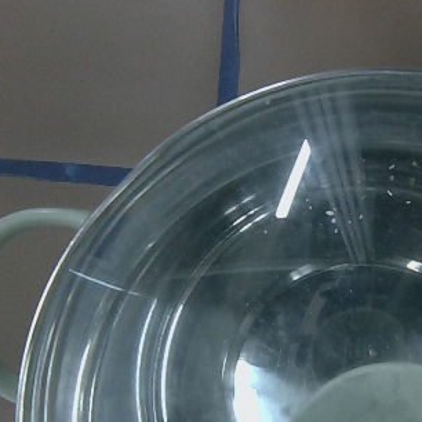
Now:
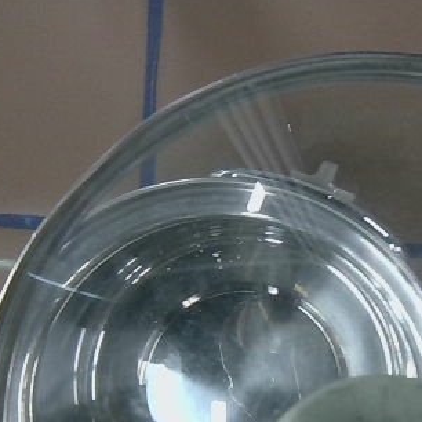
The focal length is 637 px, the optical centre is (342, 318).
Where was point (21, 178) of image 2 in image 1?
[62, 114]
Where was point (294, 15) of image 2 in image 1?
out of view
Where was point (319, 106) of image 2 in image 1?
out of view
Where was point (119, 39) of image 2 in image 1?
out of view
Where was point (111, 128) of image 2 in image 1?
[180, 48]
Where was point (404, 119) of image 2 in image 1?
out of view
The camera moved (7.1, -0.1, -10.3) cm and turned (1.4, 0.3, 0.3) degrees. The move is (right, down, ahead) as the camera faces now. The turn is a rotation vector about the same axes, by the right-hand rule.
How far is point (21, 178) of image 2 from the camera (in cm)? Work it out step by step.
In image 1: (62, 114)
Lens distortion: small
Without the rotation = (62, 114) rotated by (-1.4, -0.3, -0.3) degrees = (59, 132)
Parallax in y = 132 - 178 = -46 px
Pixels from centre = 132 - 318 = -186 px
Depth = (focal length * move down - pixels from centre * move ahead) / parallax = (637 * (-0.1) - (-186) * (-10.3)) / (-46) = (-63.7 - 1915.8) / (-46) = -1979.5 / (-46) = 43.0 cm
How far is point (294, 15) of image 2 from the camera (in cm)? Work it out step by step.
In image 1: out of view, so can't triangulate
Estimated depth ~ 42.6 cm
